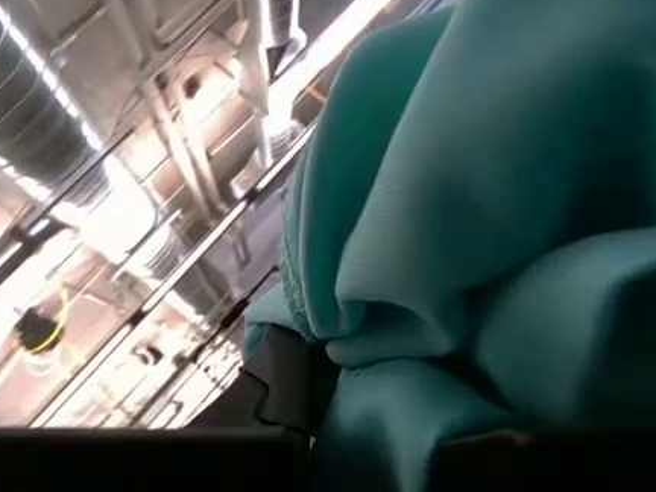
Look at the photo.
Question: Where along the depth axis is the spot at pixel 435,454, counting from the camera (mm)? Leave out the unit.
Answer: 52

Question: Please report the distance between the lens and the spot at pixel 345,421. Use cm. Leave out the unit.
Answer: 7.0

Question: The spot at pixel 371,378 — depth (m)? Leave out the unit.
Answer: 0.073

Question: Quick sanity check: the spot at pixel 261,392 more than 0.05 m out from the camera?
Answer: yes

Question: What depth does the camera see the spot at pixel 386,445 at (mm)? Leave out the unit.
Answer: 64

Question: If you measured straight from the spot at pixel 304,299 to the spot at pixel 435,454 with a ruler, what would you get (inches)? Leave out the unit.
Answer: 1.5

